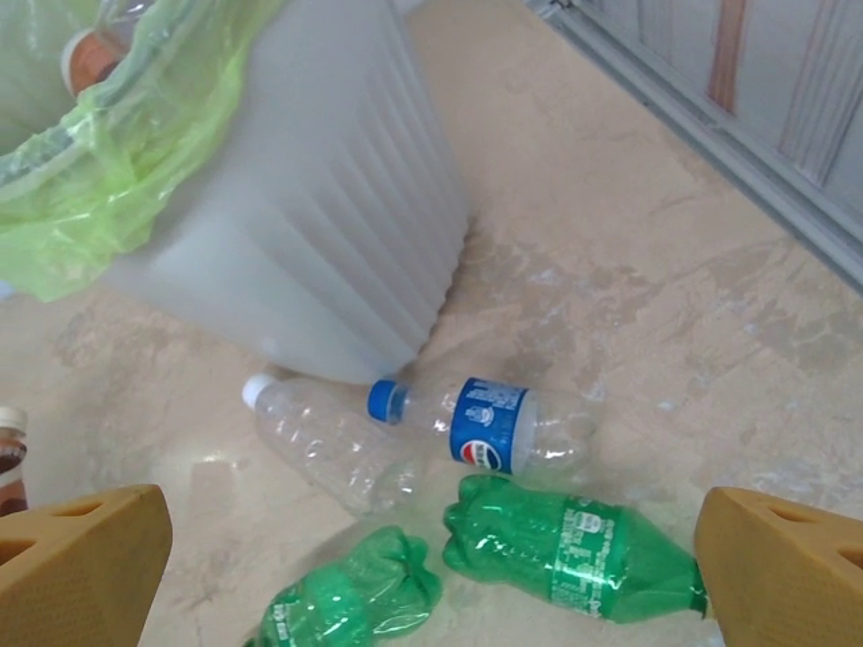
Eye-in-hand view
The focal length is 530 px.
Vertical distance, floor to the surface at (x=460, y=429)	5.5cm
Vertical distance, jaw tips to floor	28.0cm
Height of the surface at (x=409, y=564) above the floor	4.7cm
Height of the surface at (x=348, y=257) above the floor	15.7cm
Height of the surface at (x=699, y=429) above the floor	0.0cm
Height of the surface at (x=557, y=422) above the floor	5.1cm
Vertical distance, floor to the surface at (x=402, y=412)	3.7cm
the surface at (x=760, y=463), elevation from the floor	0.0cm
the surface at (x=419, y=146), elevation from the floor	13.6cm
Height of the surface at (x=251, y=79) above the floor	26.7cm
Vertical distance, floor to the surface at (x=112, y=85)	30.2cm
